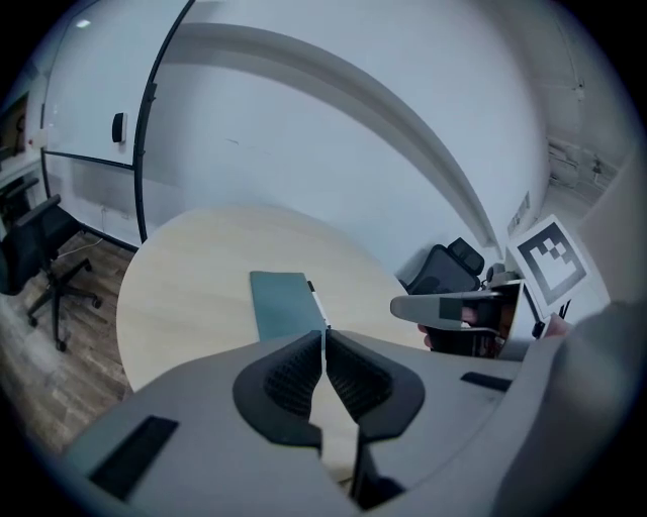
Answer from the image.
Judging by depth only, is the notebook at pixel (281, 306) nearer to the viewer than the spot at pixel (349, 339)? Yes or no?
No

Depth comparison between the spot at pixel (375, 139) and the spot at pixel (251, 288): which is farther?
The spot at pixel (375, 139)

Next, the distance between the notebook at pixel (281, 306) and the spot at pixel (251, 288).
Around 91 millimeters

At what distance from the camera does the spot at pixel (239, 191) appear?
Around 770 millimeters

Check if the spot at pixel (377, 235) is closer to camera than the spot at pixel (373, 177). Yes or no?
No

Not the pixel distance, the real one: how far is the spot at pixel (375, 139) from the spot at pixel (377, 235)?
Around 644 millimeters

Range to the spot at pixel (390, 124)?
Around 660 millimeters

